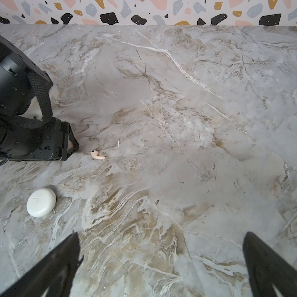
Q: what's the side-to-side gap from the fingers to the white case at (41, 202)
In millimetres, please.
A: 218mm to the left
Q: What distance is the white case at (41, 202) from the camera at, in millimetres?
A: 307mm
